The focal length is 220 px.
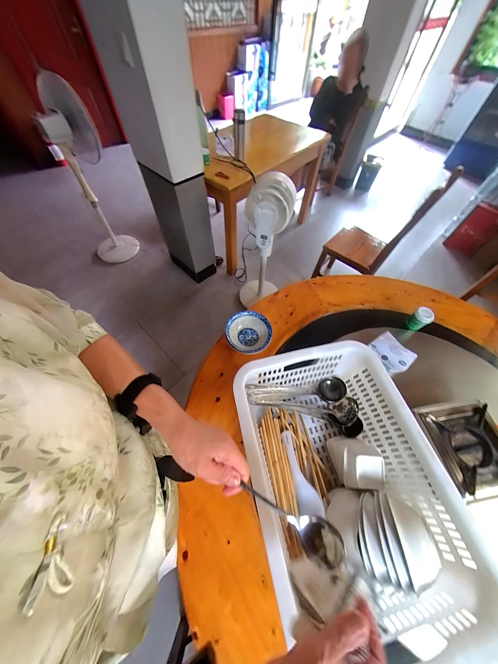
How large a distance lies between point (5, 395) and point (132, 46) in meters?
1.494

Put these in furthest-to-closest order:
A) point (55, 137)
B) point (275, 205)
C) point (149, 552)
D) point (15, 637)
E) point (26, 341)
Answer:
point (55, 137) > point (275, 205) > point (149, 552) > point (26, 341) > point (15, 637)

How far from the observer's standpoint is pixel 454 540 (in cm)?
39.9

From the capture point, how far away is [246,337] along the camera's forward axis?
764mm

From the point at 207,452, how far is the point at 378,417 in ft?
1.510

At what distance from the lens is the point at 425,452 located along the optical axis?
44.2cm

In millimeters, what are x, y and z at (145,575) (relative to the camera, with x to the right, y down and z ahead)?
(-128, 299, 267)

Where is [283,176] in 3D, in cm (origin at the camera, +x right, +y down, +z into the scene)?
(18.7, -84.1, 117.5)

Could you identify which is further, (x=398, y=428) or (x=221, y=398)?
(x=221, y=398)

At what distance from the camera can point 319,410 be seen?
62.7 cm

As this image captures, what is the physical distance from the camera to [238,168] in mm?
1430

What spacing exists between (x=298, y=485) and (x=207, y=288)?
169.6 centimetres

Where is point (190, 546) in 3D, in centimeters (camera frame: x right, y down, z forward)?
(-13.5, 49.6, 50.1)

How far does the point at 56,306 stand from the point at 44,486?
0.210 meters

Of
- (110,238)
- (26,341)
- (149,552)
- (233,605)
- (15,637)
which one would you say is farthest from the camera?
(110,238)

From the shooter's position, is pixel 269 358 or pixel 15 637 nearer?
pixel 15 637

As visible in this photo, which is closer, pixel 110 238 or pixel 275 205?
pixel 275 205

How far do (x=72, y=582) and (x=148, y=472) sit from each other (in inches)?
5.13

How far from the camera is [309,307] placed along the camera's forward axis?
882 mm

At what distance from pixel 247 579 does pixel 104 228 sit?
101.98 inches

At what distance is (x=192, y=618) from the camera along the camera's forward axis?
45.1 centimetres

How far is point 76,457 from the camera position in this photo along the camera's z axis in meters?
0.198

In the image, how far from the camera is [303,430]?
1.949 ft
